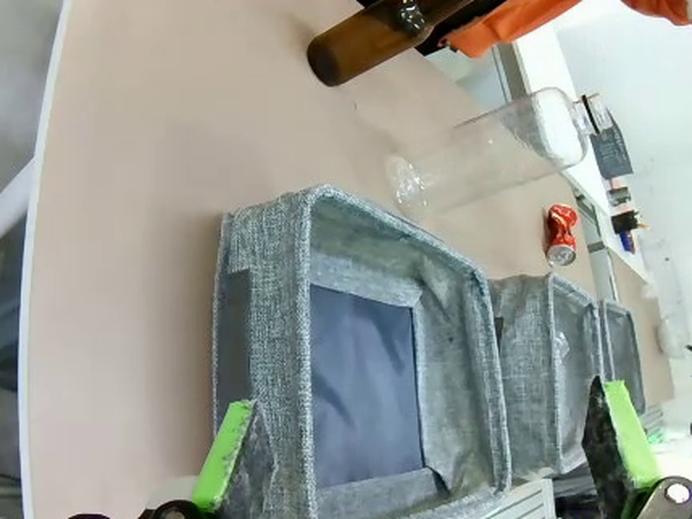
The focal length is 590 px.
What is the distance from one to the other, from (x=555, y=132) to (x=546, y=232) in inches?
22.58

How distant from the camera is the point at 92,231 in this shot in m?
0.32

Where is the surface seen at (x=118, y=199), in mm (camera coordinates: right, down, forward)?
(-141, -37, 342)

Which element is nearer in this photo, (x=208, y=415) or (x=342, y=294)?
(x=208, y=415)

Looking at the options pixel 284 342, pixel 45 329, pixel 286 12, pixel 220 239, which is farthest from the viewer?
pixel 286 12

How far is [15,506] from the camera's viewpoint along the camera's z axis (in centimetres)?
82.9

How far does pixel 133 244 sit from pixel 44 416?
12.0 cm

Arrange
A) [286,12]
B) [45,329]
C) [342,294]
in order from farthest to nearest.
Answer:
[286,12], [342,294], [45,329]

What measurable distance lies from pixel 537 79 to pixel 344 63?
39.23 inches

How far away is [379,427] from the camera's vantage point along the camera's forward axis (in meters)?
0.48

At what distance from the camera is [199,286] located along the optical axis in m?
0.38

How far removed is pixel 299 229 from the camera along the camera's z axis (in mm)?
332

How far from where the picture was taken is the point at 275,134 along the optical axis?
1.579ft

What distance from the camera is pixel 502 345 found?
1.970 ft

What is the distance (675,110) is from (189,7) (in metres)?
3.23

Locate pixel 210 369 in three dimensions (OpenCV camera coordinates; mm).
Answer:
(-87, 71, 365)

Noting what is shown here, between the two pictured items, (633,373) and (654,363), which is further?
(654,363)

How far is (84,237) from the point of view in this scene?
0.32m

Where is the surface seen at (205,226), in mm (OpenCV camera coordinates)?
(-97, -23, 394)

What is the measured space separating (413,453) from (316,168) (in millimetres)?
271

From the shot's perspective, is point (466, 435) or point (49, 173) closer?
point (49, 173)

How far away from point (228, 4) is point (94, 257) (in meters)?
0.28

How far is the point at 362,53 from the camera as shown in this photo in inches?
20.68
